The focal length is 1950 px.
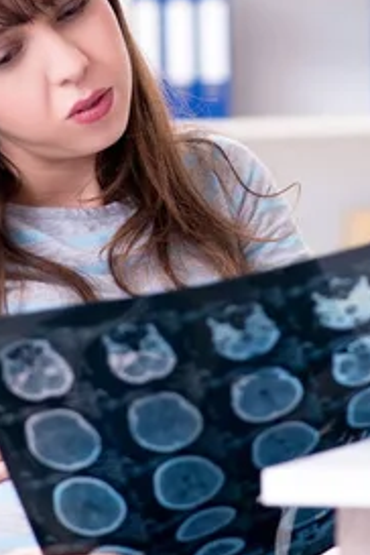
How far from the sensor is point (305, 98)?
14.7 ft

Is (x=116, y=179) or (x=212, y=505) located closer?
(x=212, y=505)

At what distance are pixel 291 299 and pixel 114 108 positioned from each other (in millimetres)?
572

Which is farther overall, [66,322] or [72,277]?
[72,277]

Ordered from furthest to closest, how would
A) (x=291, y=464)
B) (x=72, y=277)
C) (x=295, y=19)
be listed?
(x=295, y=19) > (x=72, y=277) > (x=291, y=464)

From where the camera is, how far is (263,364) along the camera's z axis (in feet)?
3.63

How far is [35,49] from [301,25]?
2917 mm

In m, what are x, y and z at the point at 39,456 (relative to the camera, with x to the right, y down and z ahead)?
(-0.08, 0.10, 1.10)

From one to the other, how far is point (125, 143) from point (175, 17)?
7.99 ft

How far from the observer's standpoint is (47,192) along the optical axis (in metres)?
1.73

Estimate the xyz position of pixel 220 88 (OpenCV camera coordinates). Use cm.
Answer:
(8, -41, 420)

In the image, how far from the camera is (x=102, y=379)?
1.09 m

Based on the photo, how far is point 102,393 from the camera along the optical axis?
1.09 meters

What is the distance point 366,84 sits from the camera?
4469 millimetres

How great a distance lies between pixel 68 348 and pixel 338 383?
0.17 meters

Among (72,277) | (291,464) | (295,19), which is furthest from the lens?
(295,19)

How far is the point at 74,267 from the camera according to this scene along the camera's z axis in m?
1.66

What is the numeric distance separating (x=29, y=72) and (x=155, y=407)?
556 millimetres

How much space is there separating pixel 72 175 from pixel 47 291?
145 mm

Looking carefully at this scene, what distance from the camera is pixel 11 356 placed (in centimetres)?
106

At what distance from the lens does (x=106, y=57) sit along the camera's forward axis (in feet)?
5.29

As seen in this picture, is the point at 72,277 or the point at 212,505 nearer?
the point at 212,505

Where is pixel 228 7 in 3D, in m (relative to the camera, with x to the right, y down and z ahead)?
(0.09, -0.59, 4.21)
